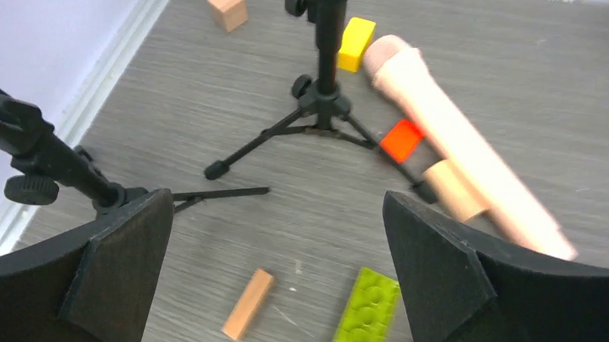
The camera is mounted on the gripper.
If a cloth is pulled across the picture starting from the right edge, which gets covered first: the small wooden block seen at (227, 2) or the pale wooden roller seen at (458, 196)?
The pale wooden roller.
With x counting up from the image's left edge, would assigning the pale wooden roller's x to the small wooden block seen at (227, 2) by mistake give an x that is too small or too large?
Too large.
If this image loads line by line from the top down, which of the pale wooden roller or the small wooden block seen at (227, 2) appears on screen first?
The small wooden block.
